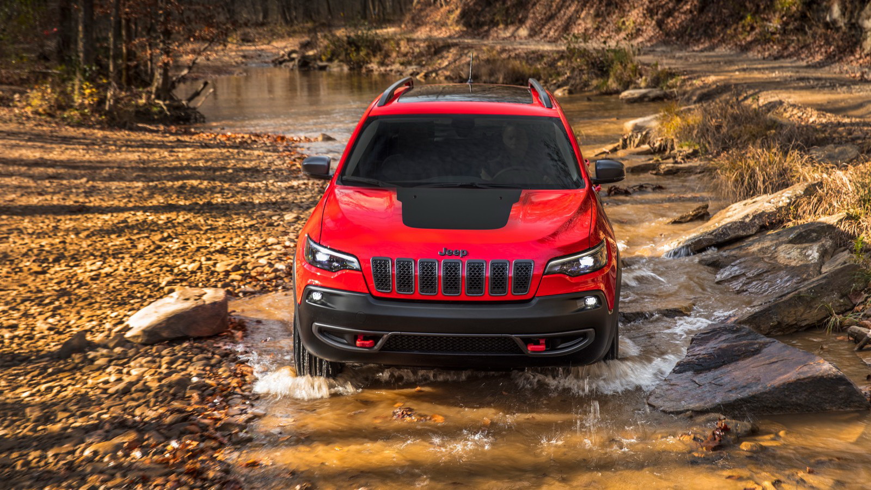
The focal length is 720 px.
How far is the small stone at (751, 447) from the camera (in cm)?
391.4
